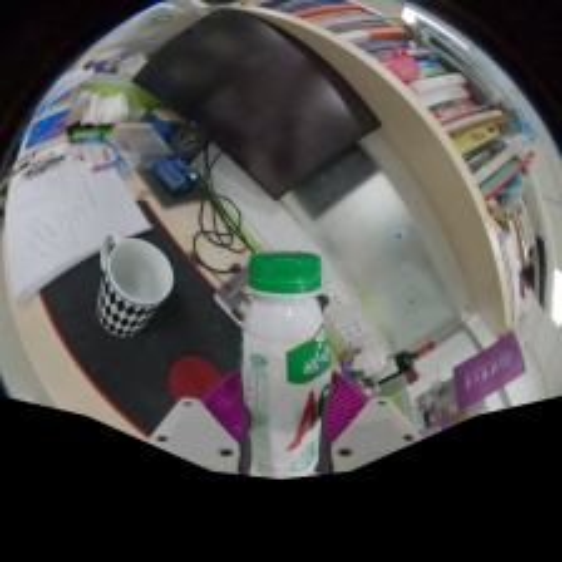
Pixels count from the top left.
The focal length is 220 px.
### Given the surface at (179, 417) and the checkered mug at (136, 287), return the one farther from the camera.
The checkered mug at (136, 287).

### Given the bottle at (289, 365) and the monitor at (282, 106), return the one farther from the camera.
The monitor.

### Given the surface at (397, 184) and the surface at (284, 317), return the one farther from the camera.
The surface at (397, 184).

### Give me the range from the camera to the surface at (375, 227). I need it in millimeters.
533 mm.

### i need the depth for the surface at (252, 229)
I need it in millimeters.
586 mm.

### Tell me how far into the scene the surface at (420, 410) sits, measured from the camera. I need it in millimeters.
424 mm.

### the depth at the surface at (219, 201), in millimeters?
572 mm.

